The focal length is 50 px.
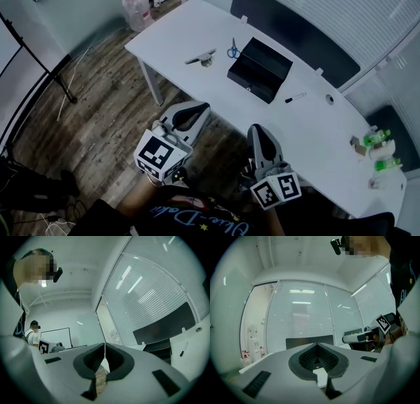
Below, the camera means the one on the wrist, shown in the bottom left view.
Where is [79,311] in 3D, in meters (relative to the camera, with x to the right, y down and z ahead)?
(-1.128, -0.313, 2.078)

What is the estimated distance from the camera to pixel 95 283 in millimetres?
1801

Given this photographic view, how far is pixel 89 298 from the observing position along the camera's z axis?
2601mm

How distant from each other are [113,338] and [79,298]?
2.660 metres

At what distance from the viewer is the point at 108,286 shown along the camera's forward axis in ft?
3.922

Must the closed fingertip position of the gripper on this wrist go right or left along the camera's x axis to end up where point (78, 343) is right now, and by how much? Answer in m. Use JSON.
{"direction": "left", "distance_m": 0.895}

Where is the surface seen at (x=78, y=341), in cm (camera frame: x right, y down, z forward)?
(-90.9, 80.3, 154.8)

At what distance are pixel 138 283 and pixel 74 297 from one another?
2706 mm

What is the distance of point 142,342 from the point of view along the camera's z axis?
568mm

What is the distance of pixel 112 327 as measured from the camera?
2307 mm

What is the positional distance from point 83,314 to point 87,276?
1721mm

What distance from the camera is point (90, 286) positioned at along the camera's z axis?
2202 mm

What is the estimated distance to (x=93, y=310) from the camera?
2.205 m

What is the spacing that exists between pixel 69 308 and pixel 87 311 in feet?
2.870

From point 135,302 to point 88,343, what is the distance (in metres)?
1.793

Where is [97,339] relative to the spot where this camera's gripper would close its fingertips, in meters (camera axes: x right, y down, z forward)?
(-0.239, 0.724, 1.631)

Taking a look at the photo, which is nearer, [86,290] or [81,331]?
[81,331]

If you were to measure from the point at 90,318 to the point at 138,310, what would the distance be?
71.20 inches

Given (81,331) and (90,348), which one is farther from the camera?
(81,331)

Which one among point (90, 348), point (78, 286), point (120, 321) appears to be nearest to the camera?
point (90, 348)

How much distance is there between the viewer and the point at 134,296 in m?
0.649

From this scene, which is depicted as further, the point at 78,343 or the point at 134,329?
the point at 78,343

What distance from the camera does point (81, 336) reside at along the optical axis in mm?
1656

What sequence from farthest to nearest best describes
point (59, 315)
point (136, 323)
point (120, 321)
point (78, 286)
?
point (78, 286) → point (59, 315) → point (120, 321) → point (136, 323)

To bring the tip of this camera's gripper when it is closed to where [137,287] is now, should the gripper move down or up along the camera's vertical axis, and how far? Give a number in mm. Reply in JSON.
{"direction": "up", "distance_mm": 515}

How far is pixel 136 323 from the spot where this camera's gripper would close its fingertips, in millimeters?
762

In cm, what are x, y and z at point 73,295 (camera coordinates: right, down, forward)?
(-161.6, -122.6, 216.6)
